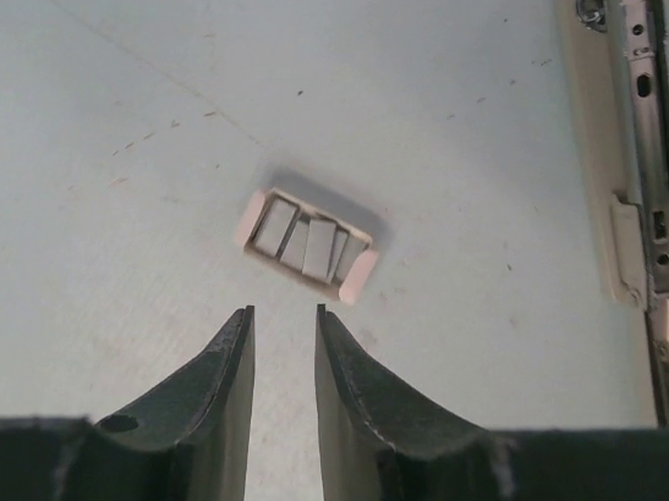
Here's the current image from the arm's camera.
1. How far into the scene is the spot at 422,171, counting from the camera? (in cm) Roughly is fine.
About 25 centimetres.
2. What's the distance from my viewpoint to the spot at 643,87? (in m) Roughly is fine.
The spot at 643,87 sits about 0.22 metres away.
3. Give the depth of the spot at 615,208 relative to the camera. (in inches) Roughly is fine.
Around 9 inches.
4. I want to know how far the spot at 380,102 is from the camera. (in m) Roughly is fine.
The spot at 380,102 sits about 0.25 metres away.
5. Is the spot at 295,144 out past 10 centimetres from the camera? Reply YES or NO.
YES
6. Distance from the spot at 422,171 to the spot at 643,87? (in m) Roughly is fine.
Best guess: 0.09 metres.
